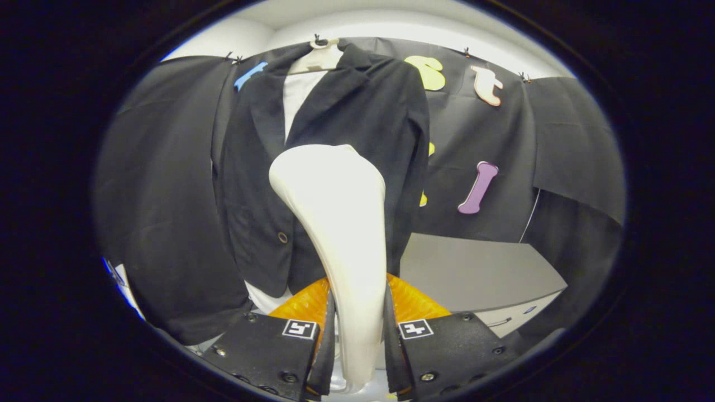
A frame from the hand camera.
Input: Does the gap between the lens and the white shirt at <296, 92> exceed 15 cm?
(1) Yes
(2) No
Output: 1
Input: Need depth of pixel <338, 243> from the camera.
(1) 24.6 cm
(2) 53.9 cm
(3) 11.3 cm
(4) 5.2 cm
Output: 3
Input: need distance the white shirt at <296, 92> to the black jacket at <346, 111>
(1) 20.3 cm
(2) 12.8 cm
Output: 2
Input: Checking: how far is the single button at <282, 237> from pixel <295, 315>?
(1) 89.3 cm
(2) 45.4 cm
(3) 23.1 cm
Output: 3
Input: How much distance lies between the white garment steamer at <335, 223> and pixel <346, 76>, point to point?
(1) 124.3 cm
(2) 25.7 cm
(3) 56.5 cm
Output: 2
